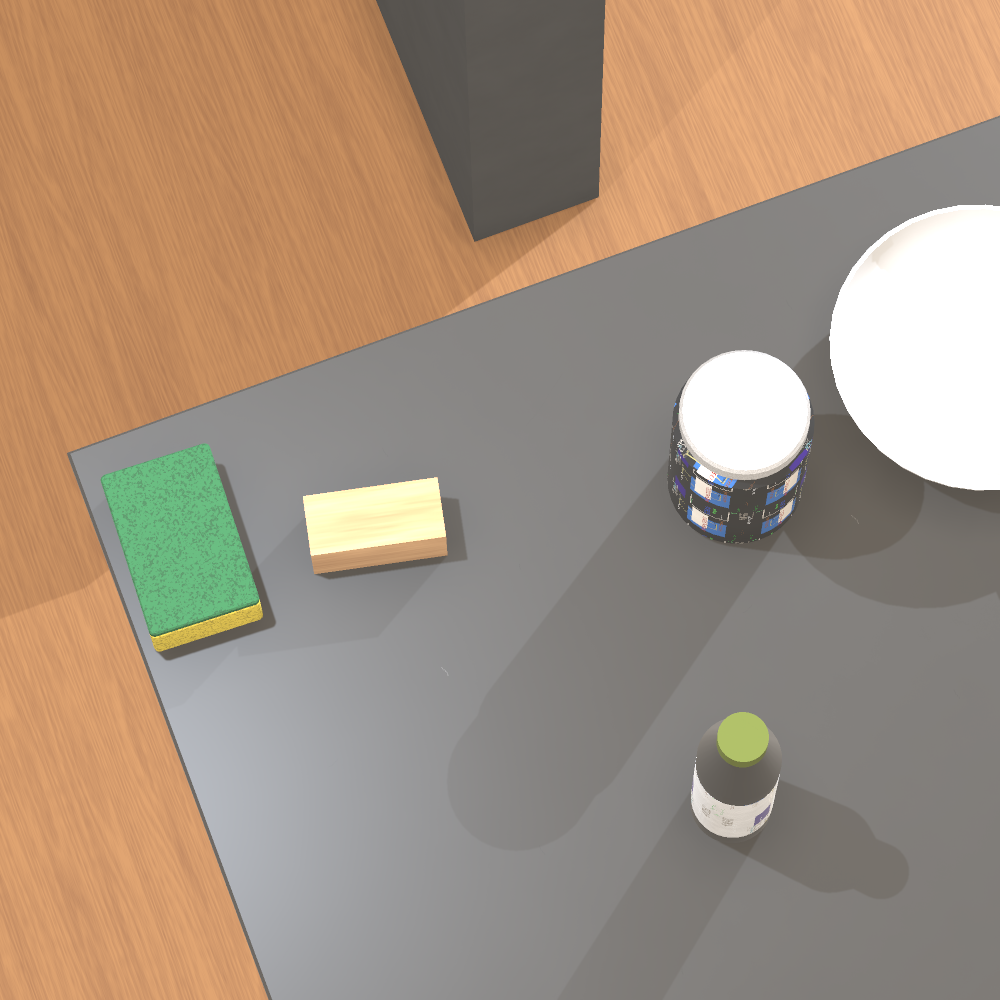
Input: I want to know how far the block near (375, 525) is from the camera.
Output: 2.61 m
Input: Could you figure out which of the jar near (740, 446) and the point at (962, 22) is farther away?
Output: the point at (962, 22)
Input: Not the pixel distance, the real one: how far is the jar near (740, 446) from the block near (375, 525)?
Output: 0.24 m
